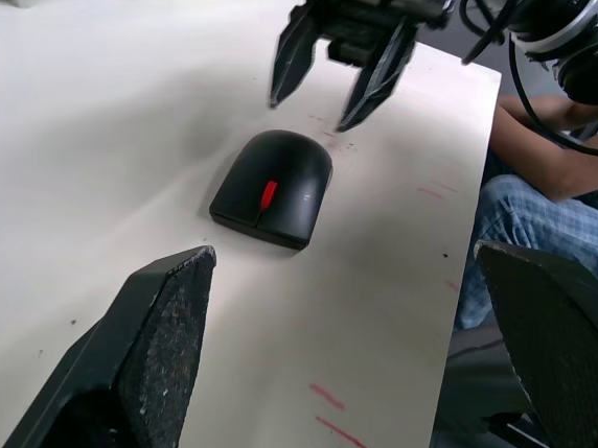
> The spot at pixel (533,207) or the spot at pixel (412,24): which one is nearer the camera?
the spot at pixel (412,24)
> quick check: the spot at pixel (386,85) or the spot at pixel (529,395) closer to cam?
the spot at pixel (529,395)
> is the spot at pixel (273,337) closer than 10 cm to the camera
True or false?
false
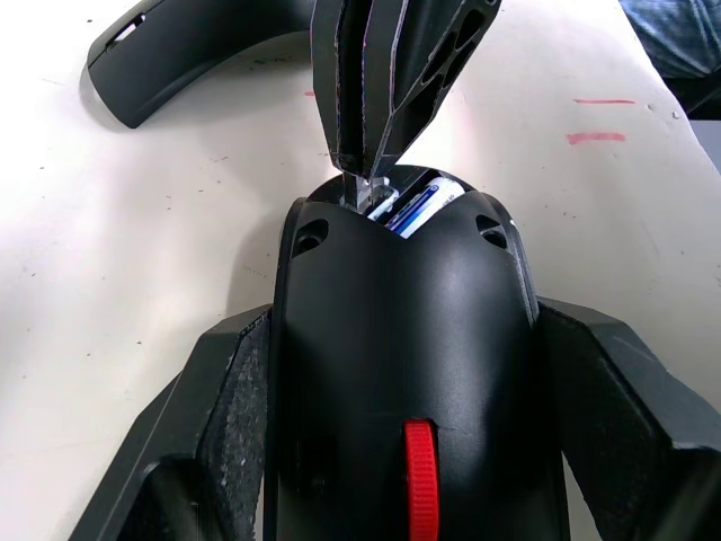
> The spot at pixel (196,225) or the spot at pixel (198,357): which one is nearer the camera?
the spot at pixel (198,357)
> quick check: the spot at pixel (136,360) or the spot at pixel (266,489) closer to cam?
the spot at pixel (266,489)
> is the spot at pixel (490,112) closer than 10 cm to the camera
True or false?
false
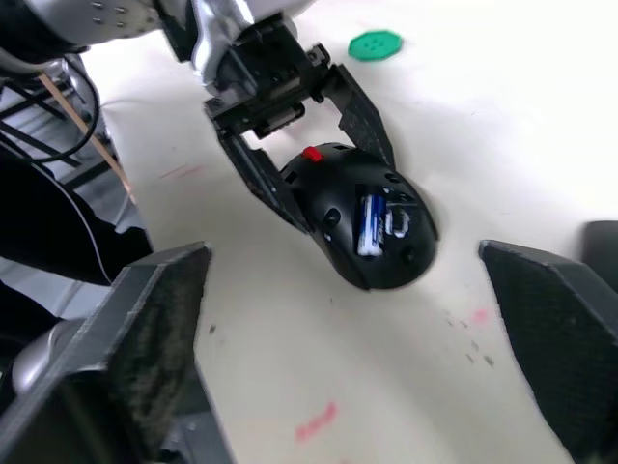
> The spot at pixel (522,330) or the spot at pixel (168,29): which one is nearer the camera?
the spot at pixel (522,330)
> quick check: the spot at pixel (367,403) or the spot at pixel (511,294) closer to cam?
the spot at pixel (511,294)
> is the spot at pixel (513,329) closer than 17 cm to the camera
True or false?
true
